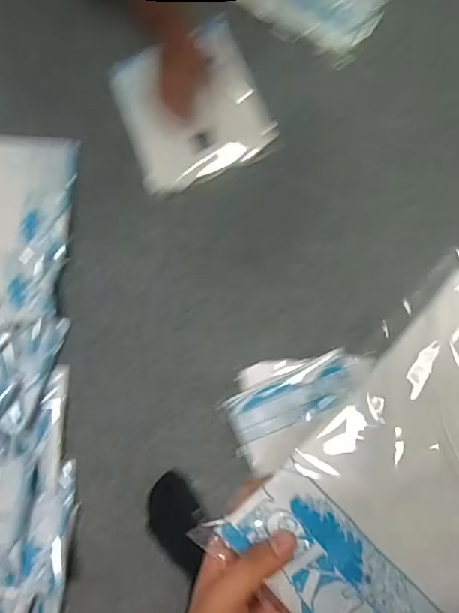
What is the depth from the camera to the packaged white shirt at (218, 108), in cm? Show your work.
Edge pixels: (127, 134), (254, 79)
Real span across the view ≈ 25.4 cm
Apparent span = √((254 − 127)² + (134 − 79)²) = 138 px
Focal length ≈ 480 px
Depth = focal length × real span / apparent span = 480 × 25.4 / 138 = 88.3 cm
